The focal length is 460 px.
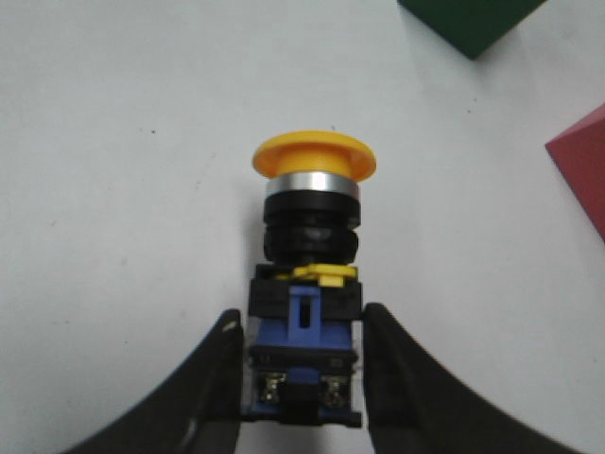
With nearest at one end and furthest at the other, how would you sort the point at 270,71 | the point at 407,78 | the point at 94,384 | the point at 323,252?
the point at 323,252, the point at 94,384, the point at 270,71, the point at 407,78

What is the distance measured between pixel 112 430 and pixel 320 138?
0.078 meters

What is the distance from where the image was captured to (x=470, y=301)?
0.200 meters

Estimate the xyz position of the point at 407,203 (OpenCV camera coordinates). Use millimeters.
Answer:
(47, -5, 200)

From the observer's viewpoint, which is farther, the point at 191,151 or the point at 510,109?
the point at 510,109

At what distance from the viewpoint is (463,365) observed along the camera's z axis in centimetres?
19.2

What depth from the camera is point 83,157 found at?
0.164 metres

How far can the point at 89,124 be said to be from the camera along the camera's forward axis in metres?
0.167

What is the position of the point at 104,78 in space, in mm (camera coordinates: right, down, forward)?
(-71, -50, 172)

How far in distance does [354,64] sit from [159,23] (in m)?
0.083

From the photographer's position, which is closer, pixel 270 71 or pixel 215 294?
pixel 215 294

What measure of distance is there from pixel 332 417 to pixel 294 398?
15 millimetres

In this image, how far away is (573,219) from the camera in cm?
22.6

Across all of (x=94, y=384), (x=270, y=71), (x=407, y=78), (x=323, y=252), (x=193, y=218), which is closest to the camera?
(x=323, y=252)

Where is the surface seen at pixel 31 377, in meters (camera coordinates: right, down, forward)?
(-0.083, 0.050, 0.145)

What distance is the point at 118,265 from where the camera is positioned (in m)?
0.160

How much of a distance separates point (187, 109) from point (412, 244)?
0.106m

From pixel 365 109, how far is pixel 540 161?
0.094 metres

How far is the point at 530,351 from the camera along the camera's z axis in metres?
0.204

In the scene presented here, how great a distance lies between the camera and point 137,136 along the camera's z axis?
17.1 centimetres

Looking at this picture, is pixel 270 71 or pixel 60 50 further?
pixel 270 71

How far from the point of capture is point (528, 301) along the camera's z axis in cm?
20.9

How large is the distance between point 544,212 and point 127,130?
0.188 metres
